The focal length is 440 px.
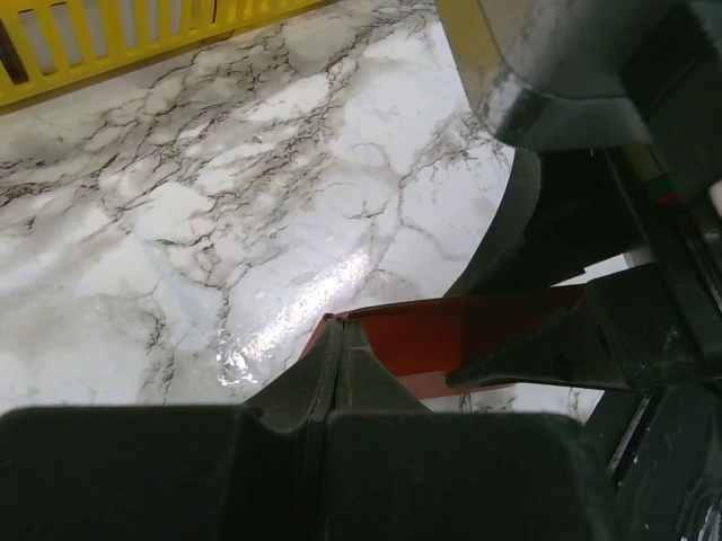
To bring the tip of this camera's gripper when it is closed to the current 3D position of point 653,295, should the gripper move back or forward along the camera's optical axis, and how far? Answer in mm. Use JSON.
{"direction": "back", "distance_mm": 69}

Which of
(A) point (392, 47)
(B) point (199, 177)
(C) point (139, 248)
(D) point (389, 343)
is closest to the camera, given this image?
(D) point (389, 343)

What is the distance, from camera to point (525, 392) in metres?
0.271

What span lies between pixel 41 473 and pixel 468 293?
0.499 ft

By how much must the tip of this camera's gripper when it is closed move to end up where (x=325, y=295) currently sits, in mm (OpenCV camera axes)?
(-16, -7, 105)

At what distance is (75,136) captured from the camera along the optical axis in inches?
9.61

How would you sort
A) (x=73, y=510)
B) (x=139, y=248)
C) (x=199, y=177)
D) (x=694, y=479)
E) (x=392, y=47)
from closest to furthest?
1. (x=73, y=510)
2. (x=139, y=248)
3. (x=199, y=177)
4. (x=694, y=479)
5. (x=392, y=47)

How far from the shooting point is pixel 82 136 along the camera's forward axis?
24.6cm

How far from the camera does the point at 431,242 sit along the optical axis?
0.968ft

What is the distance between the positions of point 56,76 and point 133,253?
0.343 feet

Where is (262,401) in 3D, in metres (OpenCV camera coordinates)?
(-0.019, 0.023, 0.081)

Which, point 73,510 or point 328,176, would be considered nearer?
point 73,510

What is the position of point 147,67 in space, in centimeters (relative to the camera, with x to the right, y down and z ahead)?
(-13.8, -13.3, 27.8)

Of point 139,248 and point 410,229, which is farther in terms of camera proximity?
point 410,229

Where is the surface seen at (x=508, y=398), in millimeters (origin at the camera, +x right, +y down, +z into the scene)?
(87, 74, 266)

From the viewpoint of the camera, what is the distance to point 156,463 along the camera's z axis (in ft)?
0.103

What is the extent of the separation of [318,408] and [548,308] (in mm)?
128

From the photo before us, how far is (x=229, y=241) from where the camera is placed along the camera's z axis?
0.816 feet

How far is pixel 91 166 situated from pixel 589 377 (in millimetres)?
258

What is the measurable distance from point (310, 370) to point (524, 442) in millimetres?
72

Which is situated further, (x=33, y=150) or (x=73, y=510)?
(x=33, y=150)

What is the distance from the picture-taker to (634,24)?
0.127 ft

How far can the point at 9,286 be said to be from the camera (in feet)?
0.668

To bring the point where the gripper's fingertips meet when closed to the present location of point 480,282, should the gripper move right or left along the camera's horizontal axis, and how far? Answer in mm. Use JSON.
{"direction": "right", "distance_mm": 49}

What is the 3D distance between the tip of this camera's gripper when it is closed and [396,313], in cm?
2.2

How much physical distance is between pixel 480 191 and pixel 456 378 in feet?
0.633

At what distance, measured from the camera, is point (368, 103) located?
1.084 ft
